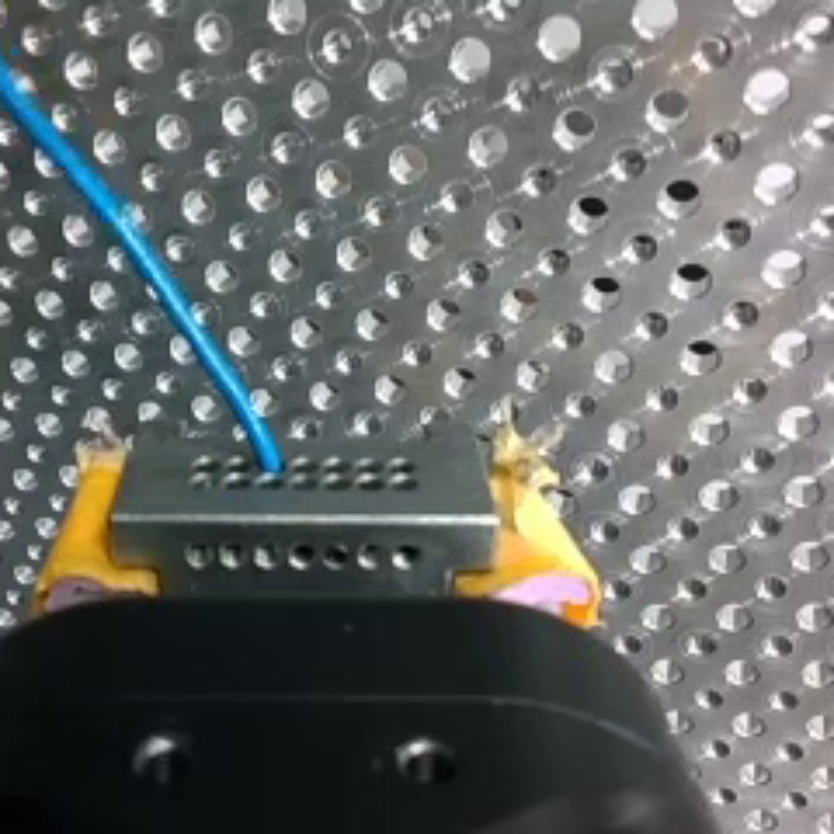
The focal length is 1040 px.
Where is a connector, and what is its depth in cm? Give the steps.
Position in the image: (297, 543)
Opposite edges: (112, 528), (490, 508)
Apparent size = √((490 − 112)² + (528 − 508)²) = 379 px
Physical size ≈ 4.3 cm
Depth = focal length × physical size ÷ apparent size = 1040 × 4.3 ÷ 379 = 11.8 cm
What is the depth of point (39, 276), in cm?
31.0
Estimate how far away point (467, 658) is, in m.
0.082
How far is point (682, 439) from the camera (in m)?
0.266
